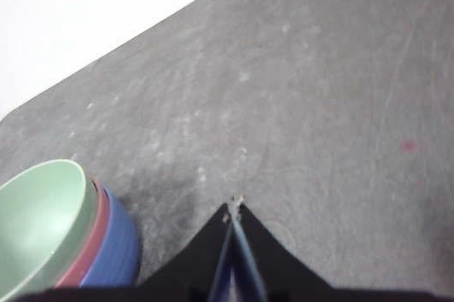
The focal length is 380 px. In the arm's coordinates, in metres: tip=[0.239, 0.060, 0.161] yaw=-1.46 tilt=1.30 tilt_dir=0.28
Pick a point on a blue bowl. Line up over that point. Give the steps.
Blue bowl: pixel (113, 268)
Where the gripper would land: below the image
Offset right in the image: about -0.171 m
Offset up in the image: about 0.086 m
Image right, in the arm's axes = (cos(yaw), sin(yaw)) = (cos(-1.46), sin(-1.46)) = (0.111, -0.994)
Image up, in the arm's axes = (-sin(yaw), cos(yaw)) = (0.994, 0.111)
Move = offset right * image right + offset up * image up = -0.171 * (0.111, -0.994) + 0.086 * (0.994, 0.111) = (0.067, 0.180) m
New position = tip + move = (0.239, 0.060) + (0.067, 0.180) = (0.306, 0.240) m
Length of the move = sqrt(0.067^2 + 0.180^2) = 0.192 m
Lined up already (within 0.02 m)? 0.192 >= 0.02, so no
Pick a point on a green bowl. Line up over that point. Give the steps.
Green bowl: pixel (20, 240)
Where the gripper would land: below the image
Offset right in the image: about -0.287 m
Offset up in the image: about 0.141 m
Image right, in the arm's axes = (cos(yaw), sin(yaw)) = (cos(-1.46), sin(-1.46)) = (0.111, -0.994)
Image up, in the arm's axes = (-sin(yaw), cos(yaw)) = (0.994, 0.111)
Move = offset right * image right + offset up * image up = -0.287 * (0.111, -0.994) + 0.141 * (0.994, 0.111) = (0.108, 0.301) m
New position = tip + move = (0.239, 0.060) + (0.108, 0.301) = (0.347, 0.361) m
Length of the move = sqrt(0.108^2 + 0.301^2) = 0.320 m
Lined up already (within 0.02 m)? 0.320 >= 0.02, so no
